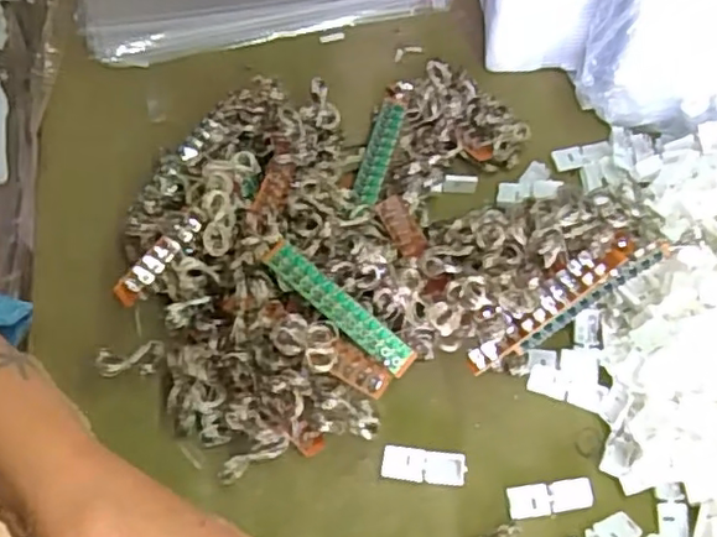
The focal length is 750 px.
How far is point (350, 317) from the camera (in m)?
0.525
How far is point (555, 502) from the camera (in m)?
0.492
